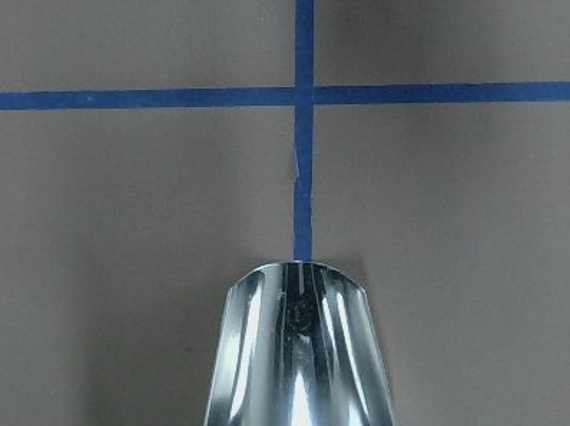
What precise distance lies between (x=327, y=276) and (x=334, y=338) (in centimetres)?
3.2

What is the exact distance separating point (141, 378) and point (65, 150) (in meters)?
0.133

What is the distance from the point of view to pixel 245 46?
0.360 m

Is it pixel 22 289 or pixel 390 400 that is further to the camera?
pixel 22 289

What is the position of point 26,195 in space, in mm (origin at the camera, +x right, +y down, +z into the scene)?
(-145, -10, 366)

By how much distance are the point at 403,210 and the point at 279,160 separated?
2.79 inches

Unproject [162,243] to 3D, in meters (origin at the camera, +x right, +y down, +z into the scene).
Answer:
(-0.067, 0.017, 0.362)

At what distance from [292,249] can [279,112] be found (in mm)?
75

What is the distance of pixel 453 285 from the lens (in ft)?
1.160

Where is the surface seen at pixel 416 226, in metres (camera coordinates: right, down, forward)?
(0.069, 0.007, 0.355)

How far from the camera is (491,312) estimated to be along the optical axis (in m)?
0.352

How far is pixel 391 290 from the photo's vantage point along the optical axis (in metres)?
0.356

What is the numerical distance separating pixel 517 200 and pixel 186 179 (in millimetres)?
176

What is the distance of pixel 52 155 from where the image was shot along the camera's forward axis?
0.365 meters

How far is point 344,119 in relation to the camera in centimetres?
35.7

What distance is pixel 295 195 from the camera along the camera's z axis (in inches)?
14.11

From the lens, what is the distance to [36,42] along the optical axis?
0.366 metres

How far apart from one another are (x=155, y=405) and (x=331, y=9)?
0.236m

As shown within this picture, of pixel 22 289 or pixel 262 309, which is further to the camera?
pixel 22 289

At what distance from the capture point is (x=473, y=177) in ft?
1.160
